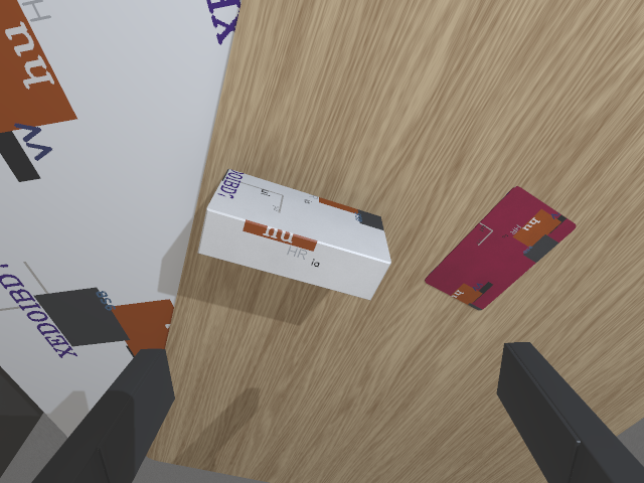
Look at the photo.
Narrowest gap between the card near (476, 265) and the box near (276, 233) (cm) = 5.0 cm
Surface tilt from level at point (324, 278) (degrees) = 0 degrees
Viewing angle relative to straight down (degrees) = 33 degrees
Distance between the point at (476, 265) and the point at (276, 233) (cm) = 14.6 cm
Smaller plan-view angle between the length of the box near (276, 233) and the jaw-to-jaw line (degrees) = 21 degrees
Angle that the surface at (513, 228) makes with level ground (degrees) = 0 degrees
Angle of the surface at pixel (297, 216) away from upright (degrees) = 0 degrees
